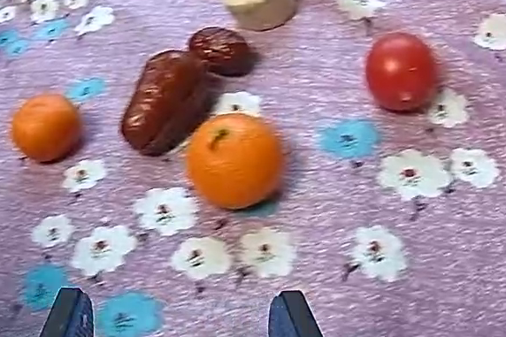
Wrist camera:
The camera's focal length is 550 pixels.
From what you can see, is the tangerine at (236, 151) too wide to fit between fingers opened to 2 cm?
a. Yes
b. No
a.
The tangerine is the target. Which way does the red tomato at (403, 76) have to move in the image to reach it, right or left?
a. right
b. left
b.
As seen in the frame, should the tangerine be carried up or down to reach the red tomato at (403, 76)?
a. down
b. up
b.
